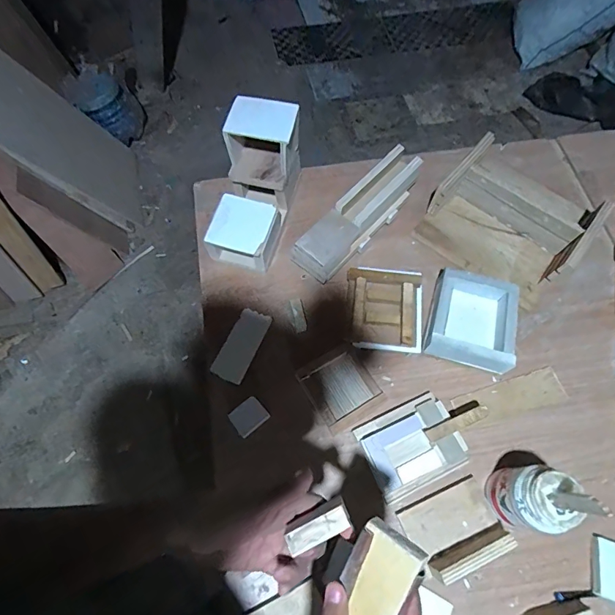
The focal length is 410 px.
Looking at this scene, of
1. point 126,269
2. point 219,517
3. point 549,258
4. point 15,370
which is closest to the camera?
point 219,517

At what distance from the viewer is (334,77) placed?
198.4 centimetres

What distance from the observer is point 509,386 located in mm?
680

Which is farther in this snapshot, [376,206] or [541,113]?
[541,113]

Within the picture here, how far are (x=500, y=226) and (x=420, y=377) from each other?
343 mm

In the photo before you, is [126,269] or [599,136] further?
[126,269]

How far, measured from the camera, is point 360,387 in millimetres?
666

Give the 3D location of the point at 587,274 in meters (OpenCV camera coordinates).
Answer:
(0.522, -0.061, 0.771)

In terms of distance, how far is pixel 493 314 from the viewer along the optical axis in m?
0.70

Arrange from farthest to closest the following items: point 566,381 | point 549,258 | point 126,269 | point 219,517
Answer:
1. point 126,269
2. point 549,258
3. point 566,381
4. point 219,517

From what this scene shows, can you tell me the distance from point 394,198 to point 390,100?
1405 mm

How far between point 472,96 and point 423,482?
73.28 inches

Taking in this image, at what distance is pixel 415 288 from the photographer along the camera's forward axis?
0.71 m

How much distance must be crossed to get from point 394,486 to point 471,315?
309 mm

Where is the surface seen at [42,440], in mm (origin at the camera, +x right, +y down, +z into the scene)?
(-832, 417, 1297)

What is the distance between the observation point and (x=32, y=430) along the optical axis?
1297mm

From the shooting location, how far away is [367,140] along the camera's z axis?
5.998 feet

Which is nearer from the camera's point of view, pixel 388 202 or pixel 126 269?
pixel 388 202

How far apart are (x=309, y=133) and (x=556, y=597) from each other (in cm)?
167.3

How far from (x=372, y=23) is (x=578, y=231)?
195.9 centimetres

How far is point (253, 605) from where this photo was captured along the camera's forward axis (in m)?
0.56

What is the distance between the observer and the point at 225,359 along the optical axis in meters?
0.67

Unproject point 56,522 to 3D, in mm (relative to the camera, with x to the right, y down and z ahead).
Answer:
(-214, 183, 353)
